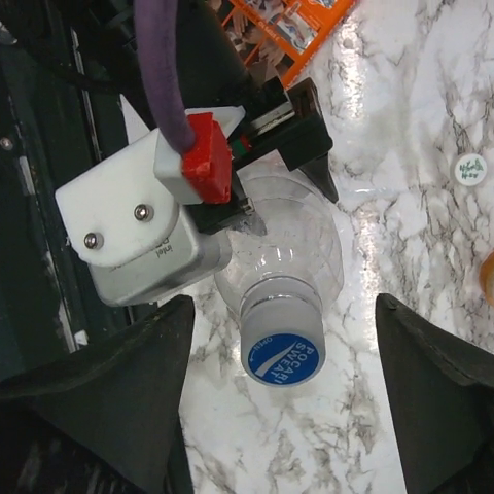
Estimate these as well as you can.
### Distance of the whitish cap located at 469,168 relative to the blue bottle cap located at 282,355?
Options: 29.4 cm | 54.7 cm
29.4 cm

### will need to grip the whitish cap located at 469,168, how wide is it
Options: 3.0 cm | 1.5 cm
3.0 cm

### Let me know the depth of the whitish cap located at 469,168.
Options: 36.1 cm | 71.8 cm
36.1 cm

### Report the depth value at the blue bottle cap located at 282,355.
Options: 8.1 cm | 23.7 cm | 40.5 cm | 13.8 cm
13.8 cm

